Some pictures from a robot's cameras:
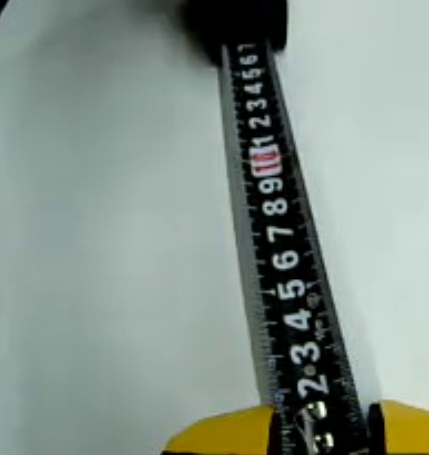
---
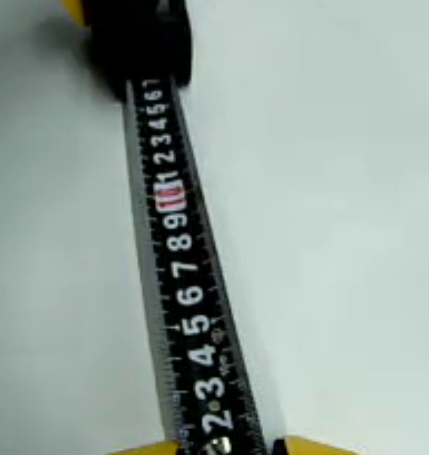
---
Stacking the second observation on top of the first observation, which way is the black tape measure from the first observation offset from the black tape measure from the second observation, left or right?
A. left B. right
B
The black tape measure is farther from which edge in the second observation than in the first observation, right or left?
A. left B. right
B
